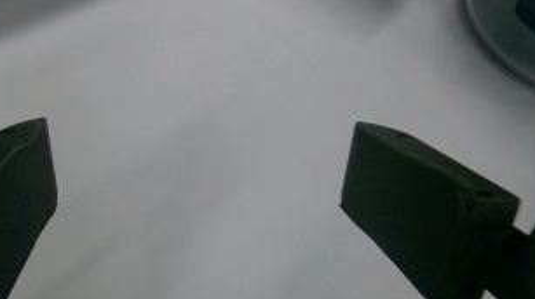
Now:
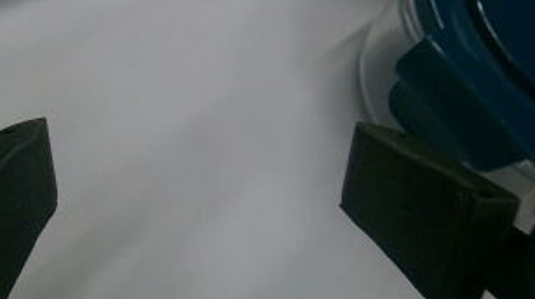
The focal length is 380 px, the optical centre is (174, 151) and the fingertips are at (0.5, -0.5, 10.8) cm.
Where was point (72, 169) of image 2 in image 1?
[73, 170]
